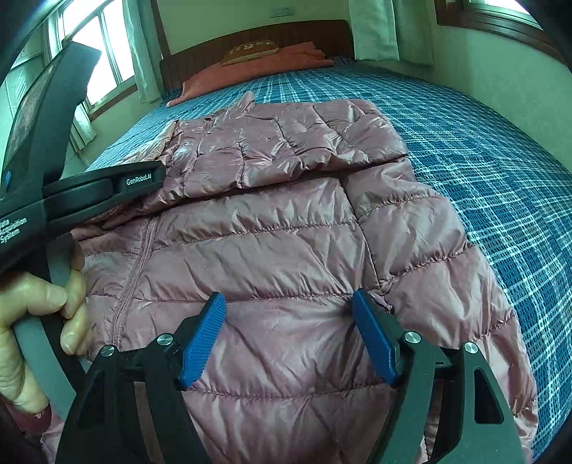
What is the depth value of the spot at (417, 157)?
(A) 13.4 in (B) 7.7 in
B
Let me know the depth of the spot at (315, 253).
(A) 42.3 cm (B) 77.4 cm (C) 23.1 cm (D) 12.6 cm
D
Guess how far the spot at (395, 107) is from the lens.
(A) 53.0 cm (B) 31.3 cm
B
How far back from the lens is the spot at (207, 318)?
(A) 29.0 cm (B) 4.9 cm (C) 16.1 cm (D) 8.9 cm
D
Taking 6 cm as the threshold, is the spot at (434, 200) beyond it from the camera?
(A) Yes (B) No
A
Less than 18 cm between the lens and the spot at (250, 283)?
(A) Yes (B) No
A
